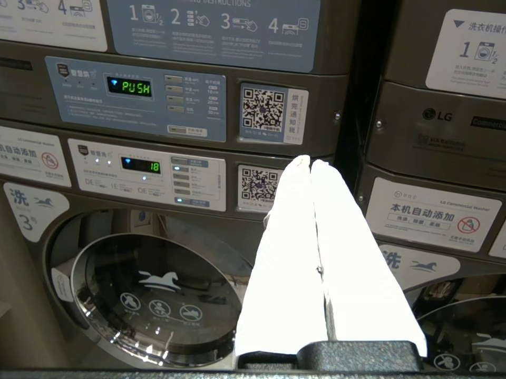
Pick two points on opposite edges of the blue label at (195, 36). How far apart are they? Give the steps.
True size ~ 28.0 cm
Edges: (113, 36), (316, 36)
Apparent size = 316 - 113 = 203 px
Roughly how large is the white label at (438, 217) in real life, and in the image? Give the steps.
True size ~ 19.2 cm
Edges: (369, 204), (490, 227)
Apparent size = sqrt((490 - 369)**2 + (227 - 204)**2) = 123 px
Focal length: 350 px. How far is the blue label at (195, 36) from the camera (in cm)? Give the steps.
Distance from the camera = focal length * true size / apparent size = 350 * 28.0 / 203 = 48.3 cm
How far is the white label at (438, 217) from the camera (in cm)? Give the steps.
Distance from the camera = focal length * true size / apparent size = 350 * 19.2 / 123 = 54.6 cm
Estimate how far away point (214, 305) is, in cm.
78.5
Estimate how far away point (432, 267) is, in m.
0.61
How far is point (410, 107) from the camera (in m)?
0.48
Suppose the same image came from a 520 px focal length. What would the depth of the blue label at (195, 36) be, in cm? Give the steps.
Distance from the camera = focal length * true size / apparent size = 520 * 28.0 / 203 = 71.7 cm
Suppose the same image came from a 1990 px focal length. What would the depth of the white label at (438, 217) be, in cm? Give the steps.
Distance from the camera = focal length * true size / apparent size = 1990 * 19.2 / 123 = 310.6 cm
